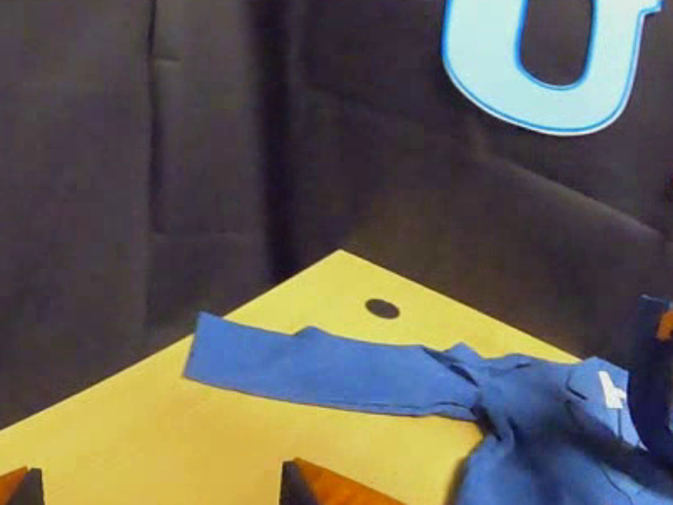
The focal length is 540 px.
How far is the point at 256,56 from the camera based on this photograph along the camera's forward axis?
34.21 inches

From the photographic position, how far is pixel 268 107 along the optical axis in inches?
36.00

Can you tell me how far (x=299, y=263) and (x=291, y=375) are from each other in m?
0.47

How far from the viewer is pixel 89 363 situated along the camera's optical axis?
0.95 meters

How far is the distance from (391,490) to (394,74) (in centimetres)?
64.2

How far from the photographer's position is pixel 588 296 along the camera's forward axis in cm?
78.4

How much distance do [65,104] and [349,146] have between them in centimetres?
46.5

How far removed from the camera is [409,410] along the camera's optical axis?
582 millimetres

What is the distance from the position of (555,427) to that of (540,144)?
0.43 m

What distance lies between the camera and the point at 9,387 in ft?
2.64

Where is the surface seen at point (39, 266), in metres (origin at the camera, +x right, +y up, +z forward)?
(-0.491, -0.020, 0.791)

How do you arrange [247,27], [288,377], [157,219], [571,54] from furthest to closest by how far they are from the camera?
[157,219]
[247,27]
[571,54]
[288,377]

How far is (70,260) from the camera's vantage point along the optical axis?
2.759ft

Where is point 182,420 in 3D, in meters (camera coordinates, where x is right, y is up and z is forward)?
(-0.142, -0.184, 0.476)

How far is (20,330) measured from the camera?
0.79 m

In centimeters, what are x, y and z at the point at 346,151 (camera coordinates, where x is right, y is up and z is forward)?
(2.3, 19.1, 88.7)

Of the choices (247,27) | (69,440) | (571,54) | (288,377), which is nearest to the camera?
(69,440)

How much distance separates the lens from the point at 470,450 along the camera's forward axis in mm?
548

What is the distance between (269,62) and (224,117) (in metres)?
0.14

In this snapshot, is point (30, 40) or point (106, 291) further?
point (106, 291)

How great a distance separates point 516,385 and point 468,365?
0.255ft

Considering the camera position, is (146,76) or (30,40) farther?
(146,76)
